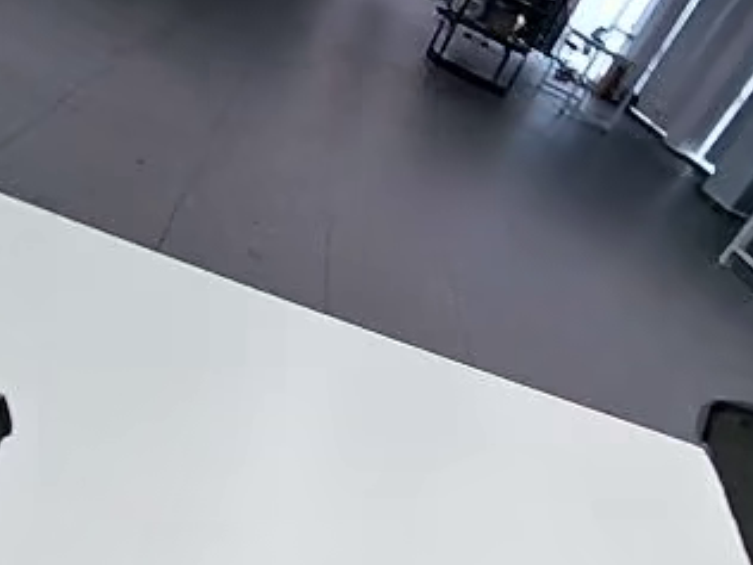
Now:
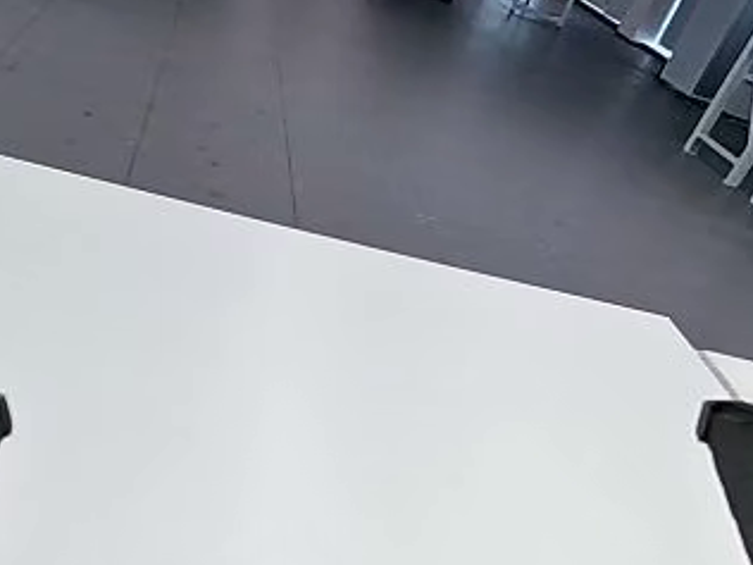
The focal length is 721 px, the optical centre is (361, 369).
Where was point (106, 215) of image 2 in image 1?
[126, 276]
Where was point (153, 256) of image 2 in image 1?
[166, 324]
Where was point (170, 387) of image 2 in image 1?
[157, 467]
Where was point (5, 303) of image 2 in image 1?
[5, 358]
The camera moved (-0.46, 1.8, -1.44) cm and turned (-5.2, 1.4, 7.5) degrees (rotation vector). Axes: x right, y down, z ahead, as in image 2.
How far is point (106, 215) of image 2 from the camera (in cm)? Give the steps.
Match in image 1: (126, 276)
Lens distortion: small
With the camera's turn undone = (126, 276) rotated by (5.2, -1.4, -7.5) degrees = (88, 241)
Parallax in y = 241 − 215 = 26 px
Pixels from centre = 241 − 369 = -128 px
Depth = (focal length × move down − pixels from centre × move ahead) / parallax = (721 × 1.8 − (-128) × (-1.44)) / 26 = (1297.8 − 184.32) / 26 = 1113.48 / 26 = 42.8 cm
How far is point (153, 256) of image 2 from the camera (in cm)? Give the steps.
Match in image 1: (166, 324)
Lens distortion: small
With the camera's turn undone = (166, 324) rotated by (5.2, -1.4, -7.5) degrees = (137, 285)
Parallax in y = 285 − 256 = 29 px
Pixels from centre = 285 − 369 = -84 px
Depth = (focal length × move down − pixels from centre × move ahead) / parallax = (721 × 1.8 − (-84) × (-1.44)) / 29 = (1297.8 − 120.96) / 29 = 1176.84 / 29 = 40.6 cm
